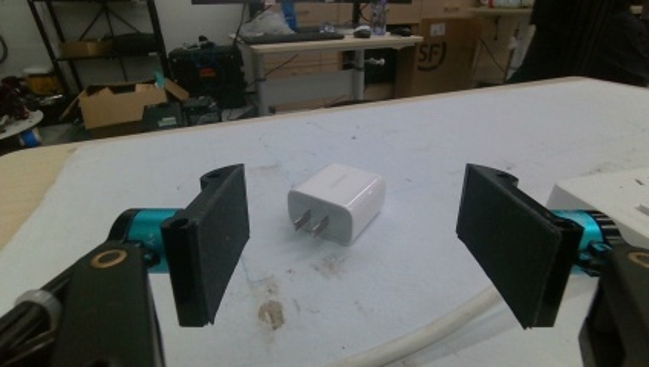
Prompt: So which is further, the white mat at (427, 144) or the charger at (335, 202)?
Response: The white mat.

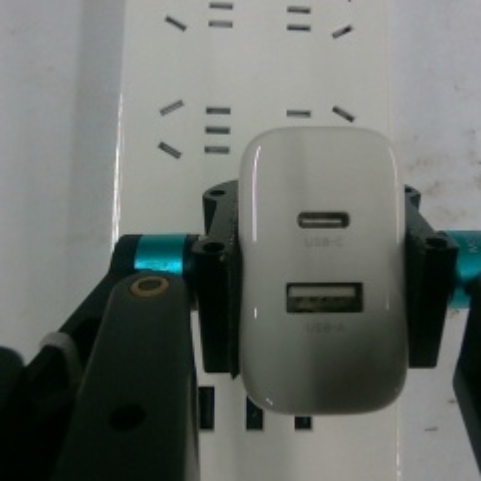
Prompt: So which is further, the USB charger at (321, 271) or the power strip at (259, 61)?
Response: The power strip.

